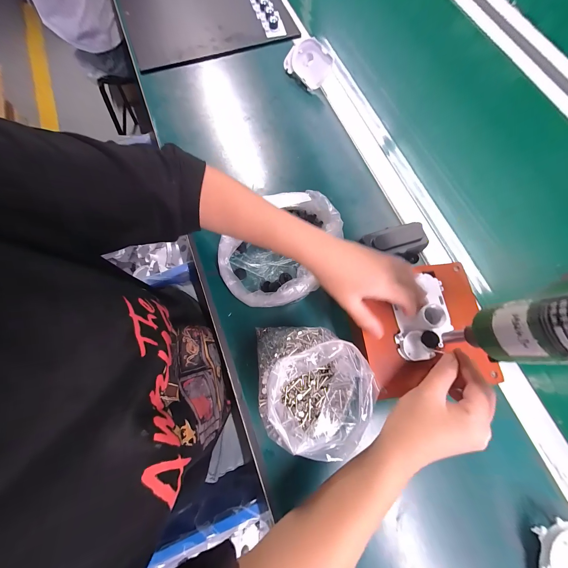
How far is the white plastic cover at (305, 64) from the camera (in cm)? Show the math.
Edges: (291, 47), (327, 76)
True size ≈ 9.7 cm
Apparent size = sqrt((327 - 291)^2 + (76 - 47)^2) = 46 px
Focal length ≈ 240 px
Distance = focal length * true size / apparent size = 240 * 9.7 / 46 = 50.6 cm
